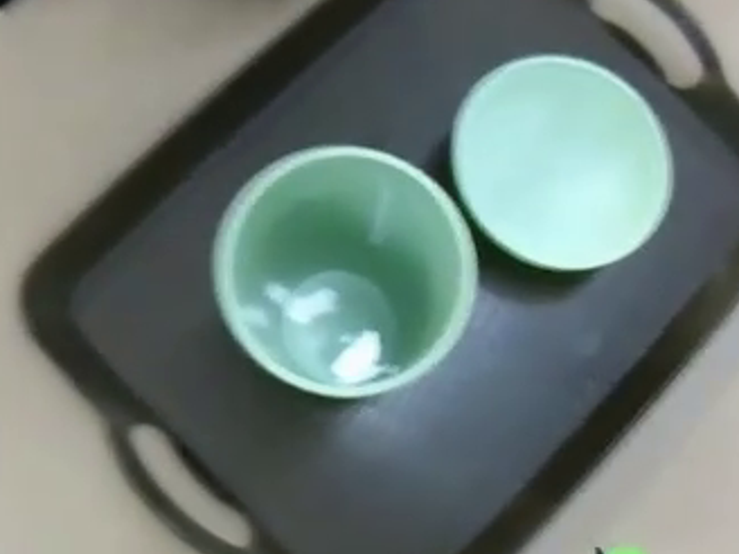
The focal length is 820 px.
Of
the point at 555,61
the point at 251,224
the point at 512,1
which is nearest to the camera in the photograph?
the point at 251,224

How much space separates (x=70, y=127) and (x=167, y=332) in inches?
5.32

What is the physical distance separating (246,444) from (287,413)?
0.090ft

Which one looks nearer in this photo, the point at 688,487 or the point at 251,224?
the point at 251,224

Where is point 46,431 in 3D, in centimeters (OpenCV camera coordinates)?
(-17.8, 8.5, 42.2)

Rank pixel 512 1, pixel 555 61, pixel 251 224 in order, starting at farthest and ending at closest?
pixel 512 1 > pixel 555 61 > pixel 251 224

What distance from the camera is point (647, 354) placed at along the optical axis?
44.2cm

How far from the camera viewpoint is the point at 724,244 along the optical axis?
1.509 feet

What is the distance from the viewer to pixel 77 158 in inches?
17.60

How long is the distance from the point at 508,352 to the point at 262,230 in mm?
181

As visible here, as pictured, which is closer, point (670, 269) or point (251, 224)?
point (251, 224)

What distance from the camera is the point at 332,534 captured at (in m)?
0.419

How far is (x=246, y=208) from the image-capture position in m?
0.278

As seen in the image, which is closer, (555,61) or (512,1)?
(555,61)

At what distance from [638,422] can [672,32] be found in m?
0.248

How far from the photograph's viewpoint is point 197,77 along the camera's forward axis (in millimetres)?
459

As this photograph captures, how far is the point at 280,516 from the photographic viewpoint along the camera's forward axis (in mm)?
419

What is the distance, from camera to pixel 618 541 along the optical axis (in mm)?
431

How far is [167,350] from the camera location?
430 millimetres

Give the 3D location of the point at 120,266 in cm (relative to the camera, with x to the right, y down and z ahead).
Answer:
(-13.7, -0.6, 43.7)

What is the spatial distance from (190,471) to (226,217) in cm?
13.9

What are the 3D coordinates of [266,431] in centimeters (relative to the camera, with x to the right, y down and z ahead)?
(-5.4, 8.2, 42.6)

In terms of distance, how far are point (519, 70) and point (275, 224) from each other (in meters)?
0.169
